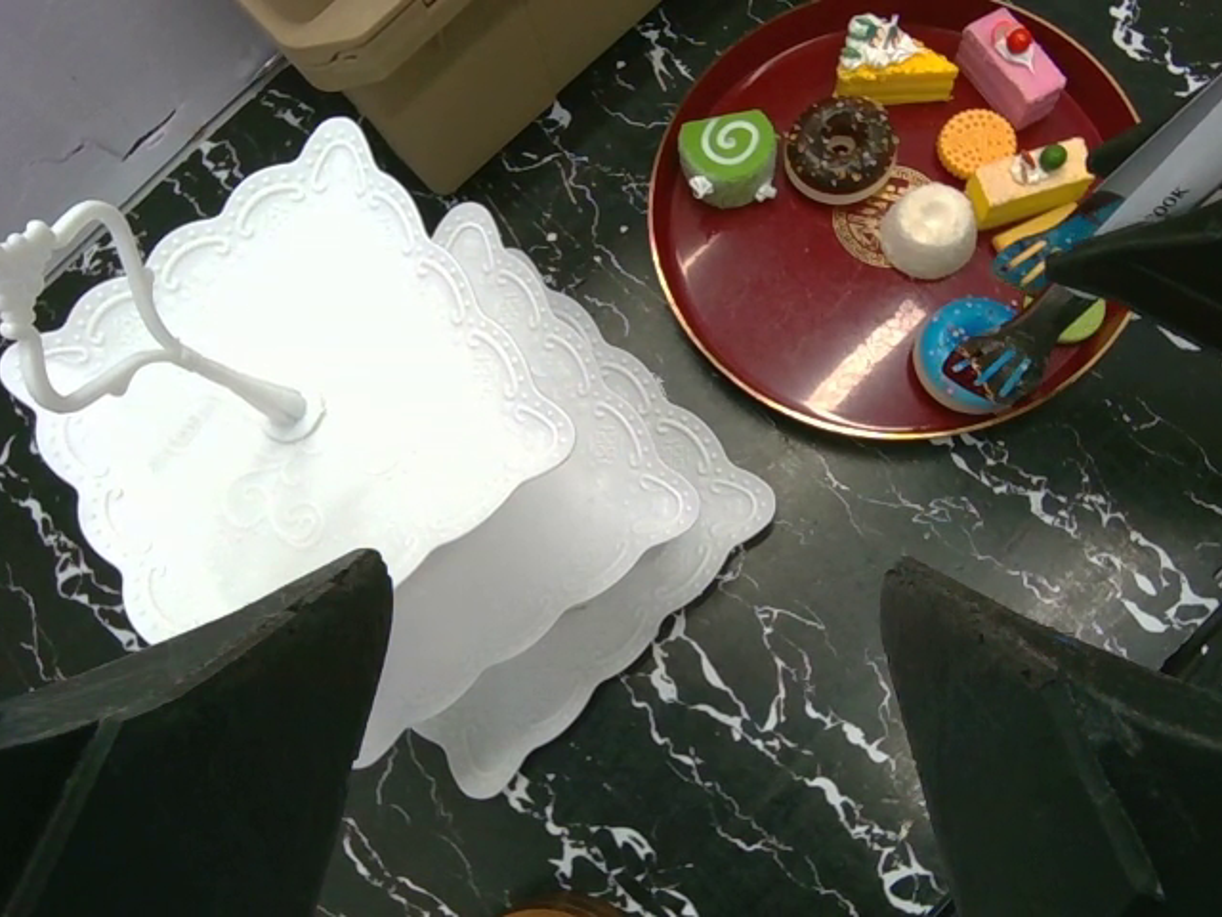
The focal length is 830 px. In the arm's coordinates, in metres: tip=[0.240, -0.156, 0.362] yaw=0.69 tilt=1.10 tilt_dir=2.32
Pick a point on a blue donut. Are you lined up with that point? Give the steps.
Blue donut: at (961, 319)
Spot straight below the gripper: (704, 625)
Error right in the picture ~ 0.149 m
Error up in the picture ~ 0.170 m
Picture right, in the arm's axes = (cos(yaw), sin(yaw)) = (cos(0.69), sin(0.69)) = (0.771, 0.637)
Picture up, in the arm's axes = (-sin(yaw), cos(yaw)) = (-0.637, 0.771)
Move = error right * picture right + error up * picture up = 0.149 * (0.771, 0.637) + 0.170 * (-0.637, 0.771) = (0.007, 0.226) m
Target = tip + move = (0.240, -0.156) + (0.007, 0.226) = (0.247, 0.070) m
Length of the move = sqrt(0.007**2 + 0.226**2) = 0.226 m
Lined up (within 0.02 m)? 0.226 >= 0.02, so no
